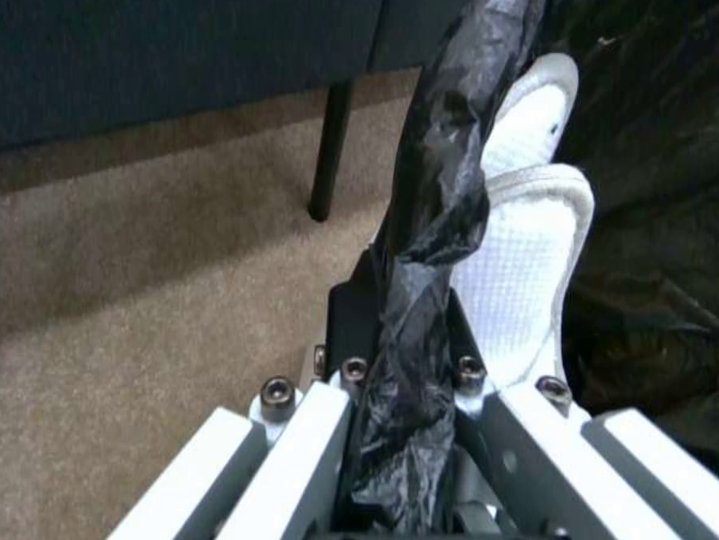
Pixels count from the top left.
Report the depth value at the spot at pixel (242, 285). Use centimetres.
Close to 42.9cm.
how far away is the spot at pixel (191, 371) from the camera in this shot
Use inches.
Looks like 15.0in.
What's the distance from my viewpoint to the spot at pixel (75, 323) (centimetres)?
36.7cm or so.
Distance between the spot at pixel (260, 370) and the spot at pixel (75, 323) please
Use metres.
I get 0.178m.
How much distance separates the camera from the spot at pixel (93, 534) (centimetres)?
About 31.1cm from the camera.
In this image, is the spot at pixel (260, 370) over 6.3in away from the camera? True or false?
true
